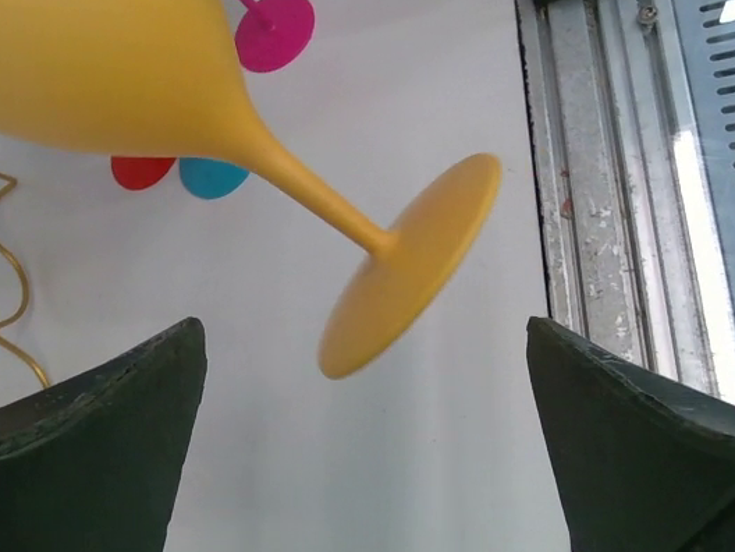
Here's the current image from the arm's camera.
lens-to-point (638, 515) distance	88 millimetres.
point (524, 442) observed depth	296 millimetres.
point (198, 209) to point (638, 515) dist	388 millimetres.
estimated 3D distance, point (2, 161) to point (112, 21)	536 millimetres.
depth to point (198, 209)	422 millimetres.
